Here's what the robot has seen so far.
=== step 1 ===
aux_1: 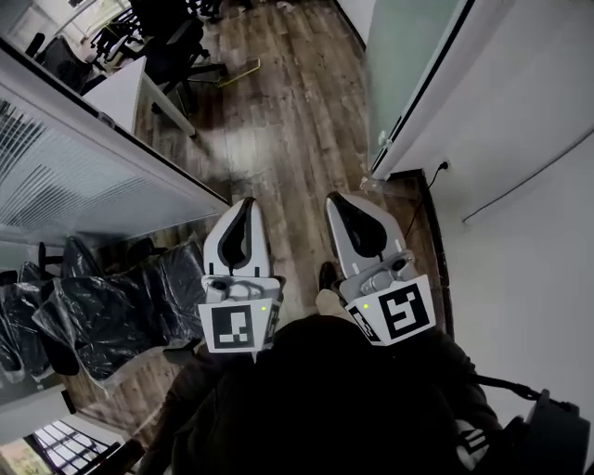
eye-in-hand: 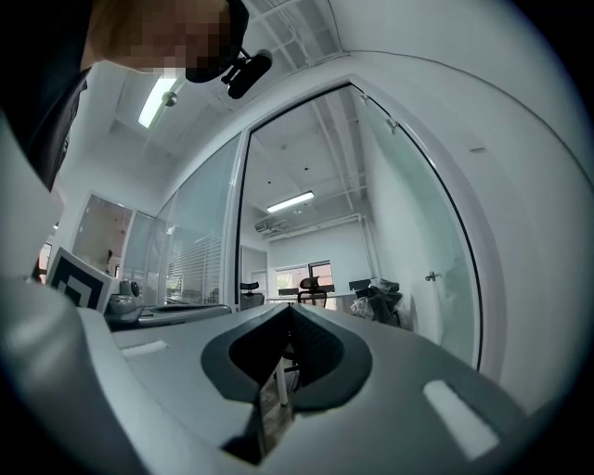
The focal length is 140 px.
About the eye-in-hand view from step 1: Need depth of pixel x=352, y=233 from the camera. 13.7 ft or so.
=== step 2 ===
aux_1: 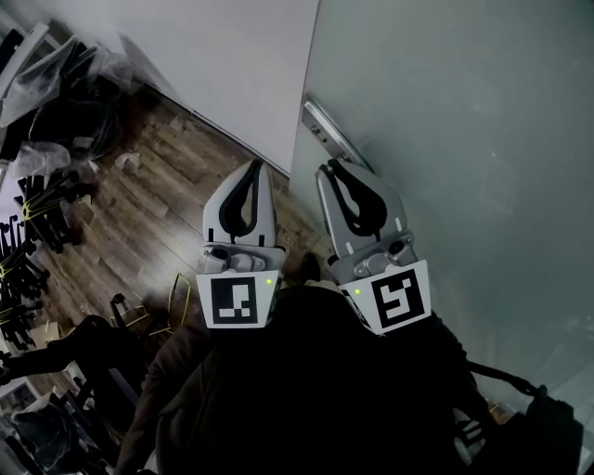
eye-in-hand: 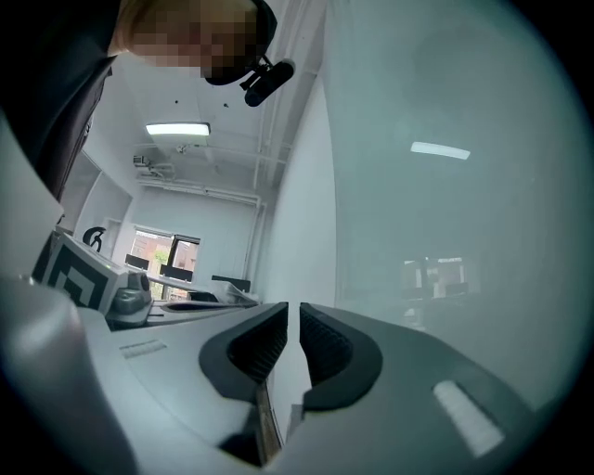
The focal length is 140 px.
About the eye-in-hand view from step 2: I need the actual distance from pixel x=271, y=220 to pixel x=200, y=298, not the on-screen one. About 8.1 ft apart.
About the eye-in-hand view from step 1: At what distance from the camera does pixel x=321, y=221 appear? 14.8 ft, roughly.
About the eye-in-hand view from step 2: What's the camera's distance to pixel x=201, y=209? Roughly 9.9 ft.
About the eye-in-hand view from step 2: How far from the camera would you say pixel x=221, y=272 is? Around 9.0 ft.
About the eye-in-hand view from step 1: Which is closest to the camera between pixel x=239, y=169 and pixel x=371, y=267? Pixel x=239, y=169 is in front.
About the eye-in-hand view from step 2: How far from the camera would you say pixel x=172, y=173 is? Estimated at 8.9 ft.
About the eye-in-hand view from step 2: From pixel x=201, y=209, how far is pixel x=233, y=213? approx 2.6 ft
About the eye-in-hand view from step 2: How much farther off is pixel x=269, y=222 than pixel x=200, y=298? It's 7.3 ft deeper.
